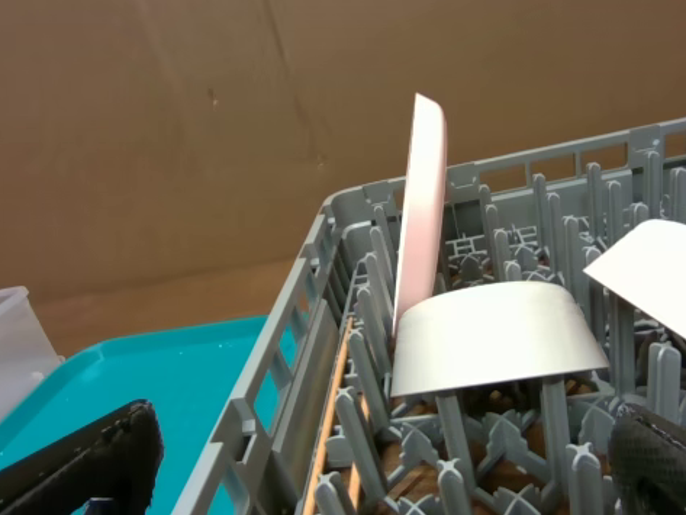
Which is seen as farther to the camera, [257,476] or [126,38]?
[126,38]

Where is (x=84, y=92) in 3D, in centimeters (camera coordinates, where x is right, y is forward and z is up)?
(-32.0, 61.0, 20.6)

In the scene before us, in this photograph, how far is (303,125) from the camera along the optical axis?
1.902 feet

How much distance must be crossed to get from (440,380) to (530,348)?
1.67 inches

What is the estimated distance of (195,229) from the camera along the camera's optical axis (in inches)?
26.53

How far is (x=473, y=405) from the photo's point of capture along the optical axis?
30.6 centimetres

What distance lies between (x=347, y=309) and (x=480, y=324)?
25.1 centimetres

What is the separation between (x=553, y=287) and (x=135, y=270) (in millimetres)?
644

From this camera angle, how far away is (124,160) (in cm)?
64.4

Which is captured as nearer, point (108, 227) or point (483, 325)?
point (483, 325)

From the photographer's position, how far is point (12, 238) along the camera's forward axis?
739 mm

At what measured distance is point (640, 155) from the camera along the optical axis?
44.1 cm

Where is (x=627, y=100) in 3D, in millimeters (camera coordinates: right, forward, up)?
(320, 500, 176)

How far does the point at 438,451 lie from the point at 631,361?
130mm

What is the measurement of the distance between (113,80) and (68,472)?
0.627 meters

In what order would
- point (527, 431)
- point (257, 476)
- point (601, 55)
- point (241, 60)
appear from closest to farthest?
point (257, 476) < point (527, 431) < point (601, 55) < point (241, 60)

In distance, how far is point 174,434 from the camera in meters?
0.397

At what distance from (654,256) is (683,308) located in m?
0.033

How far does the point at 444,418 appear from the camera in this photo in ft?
0.778

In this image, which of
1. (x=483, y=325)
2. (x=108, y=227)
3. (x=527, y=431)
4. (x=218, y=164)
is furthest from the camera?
(x=108, y=227)

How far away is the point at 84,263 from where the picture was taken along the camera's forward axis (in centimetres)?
73.5

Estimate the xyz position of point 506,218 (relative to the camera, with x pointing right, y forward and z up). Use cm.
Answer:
(17.0, 47.4, 4.1)

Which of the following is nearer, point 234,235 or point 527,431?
point 527,431
